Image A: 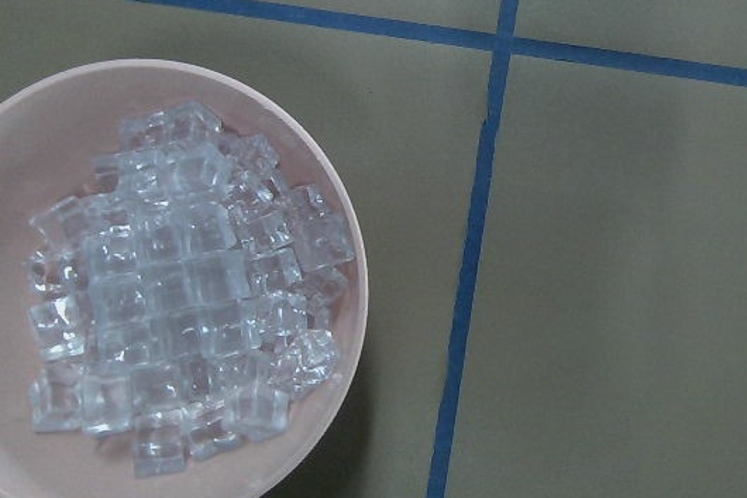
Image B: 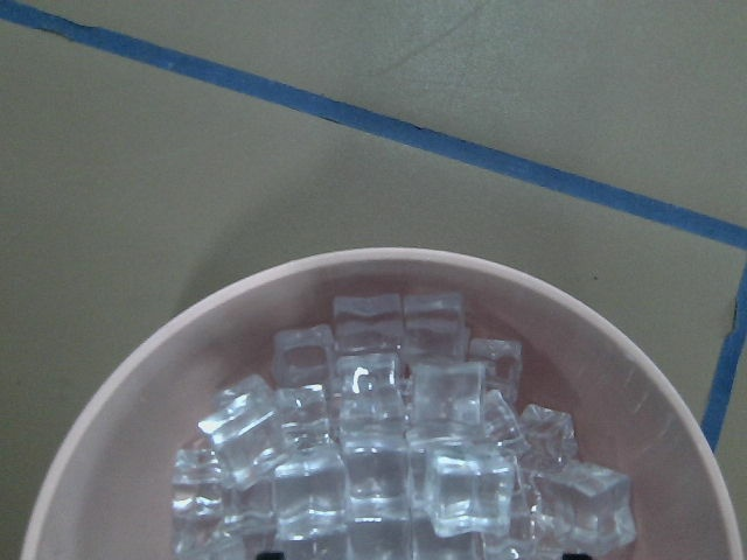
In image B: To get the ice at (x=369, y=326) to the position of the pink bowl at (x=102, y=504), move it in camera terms 8 cm left, 5 cm down and 3 cm back.
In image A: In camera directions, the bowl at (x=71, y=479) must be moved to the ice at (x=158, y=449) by 3 cm right, 1 cm up and 2 cm forward.
